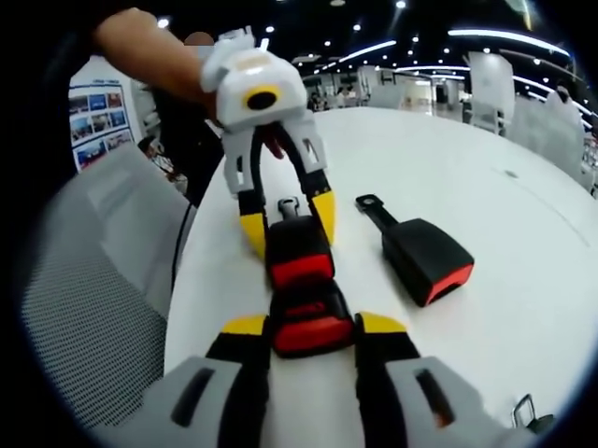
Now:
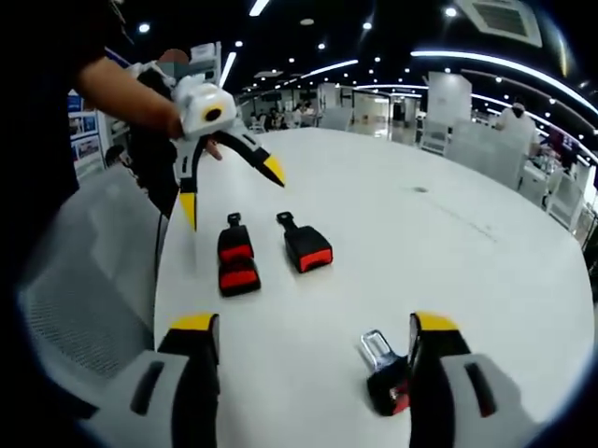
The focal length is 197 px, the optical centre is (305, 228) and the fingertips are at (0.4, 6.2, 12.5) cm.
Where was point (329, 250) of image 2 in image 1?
[471, 266]
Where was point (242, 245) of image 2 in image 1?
[314, 256]
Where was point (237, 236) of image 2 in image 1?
[302, 237]
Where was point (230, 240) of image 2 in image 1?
[289, 244]
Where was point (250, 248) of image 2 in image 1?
[330, 261]
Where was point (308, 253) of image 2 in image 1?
[442, 273]
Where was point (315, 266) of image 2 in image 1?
[445, 292]
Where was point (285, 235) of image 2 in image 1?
[385, 236]
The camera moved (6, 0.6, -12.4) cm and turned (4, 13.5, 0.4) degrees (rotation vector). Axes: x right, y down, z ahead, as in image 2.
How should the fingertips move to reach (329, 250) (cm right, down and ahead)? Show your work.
In image 1: (471, 266)
Lens distortion: too large to triangulate
Depth by eye ~ 24.9 cm
Right of the camera = (x - centre x) * depth / focal length = (329 - 305) * 24.9 / 197 = 3.0 cm
Down from the camera = (y - centre y) * depth / focal length = (250 - 228) * 24.9 / 197 = 2.8 cm
Offset = (right, down, depth) - fingertips = (3.0, 2.8, 24.9) - (0.4, 6.2, 12.5) = (2.6, -3.4, 12.4) cm
Between the fingers? no
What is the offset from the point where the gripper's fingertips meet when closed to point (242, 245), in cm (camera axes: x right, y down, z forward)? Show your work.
In image 1: (314, 256)
Lens distortion: small
Corrected for the turn = (314, 256) rotated by (-4, -13.5, -0.4) degrees = (267, 271)
Parallax in y = 271 - 245 = 26 px
Pixels from centre = 271 - 228 = 43 px
Depth = (focal length * move down - pixels from centre * move ahead) / parallax = (197 * 0.6 - 43 * (-12.4)) / 26 = (118.2 - (-533.2)) / 26 = 651.4 / 26 = 25.1 cm
Right of the camera ~ -8.3 cm
Down from the camera ~ 2.3 cm
Offset = (right, down, depth) - fingertips = (-8.3, 2.3, 25.1) - (0.4, 6.2, 12.5) = (-8.7, -3.9, 12.6) cm
Between the fingers? no
